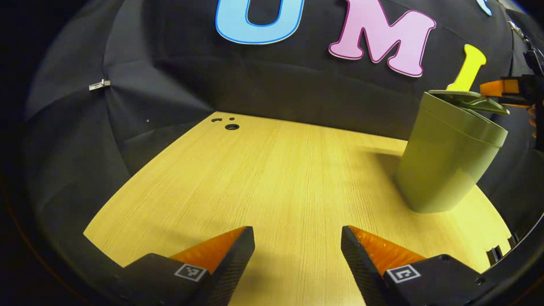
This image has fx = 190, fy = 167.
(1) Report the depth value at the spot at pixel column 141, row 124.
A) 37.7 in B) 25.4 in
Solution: B
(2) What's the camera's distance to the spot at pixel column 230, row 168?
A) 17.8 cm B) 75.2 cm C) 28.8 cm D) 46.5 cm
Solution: D
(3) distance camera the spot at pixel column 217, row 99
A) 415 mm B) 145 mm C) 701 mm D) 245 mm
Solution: C
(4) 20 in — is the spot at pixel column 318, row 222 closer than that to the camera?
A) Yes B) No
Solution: A
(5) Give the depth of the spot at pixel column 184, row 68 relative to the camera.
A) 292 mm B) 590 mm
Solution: B
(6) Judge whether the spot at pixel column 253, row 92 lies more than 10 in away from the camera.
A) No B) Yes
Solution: B
